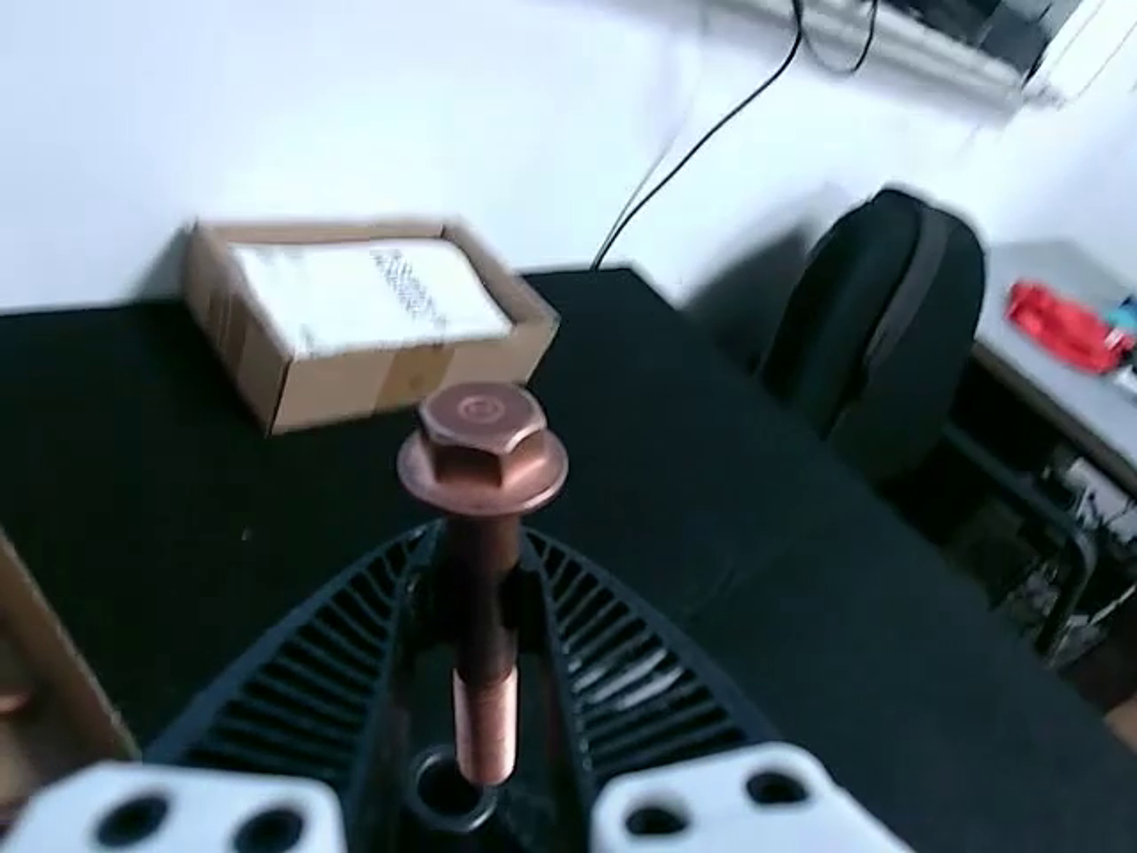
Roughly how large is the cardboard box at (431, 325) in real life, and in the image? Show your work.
Actual span ~ 20.1 cm
Opposite edges: (203, 328), (557, 324)
Span in the image = sqrt((557 - 203)**2 + (328 - 324)**2) = 354 px
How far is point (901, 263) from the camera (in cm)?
88.9
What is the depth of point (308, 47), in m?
0.392
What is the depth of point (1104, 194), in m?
1.825
